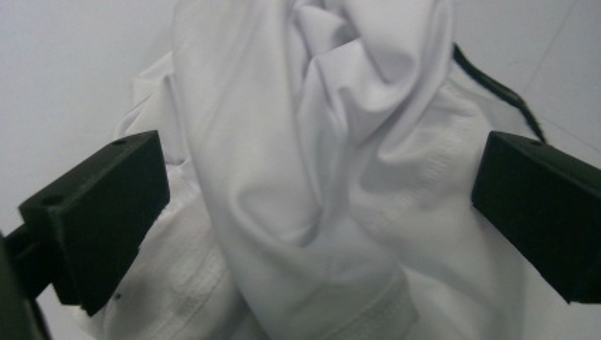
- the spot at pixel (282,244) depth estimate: 6.8 centimeters
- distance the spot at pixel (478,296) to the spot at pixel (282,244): 6.3 centimeters
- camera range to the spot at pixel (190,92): 9.5 centimeters
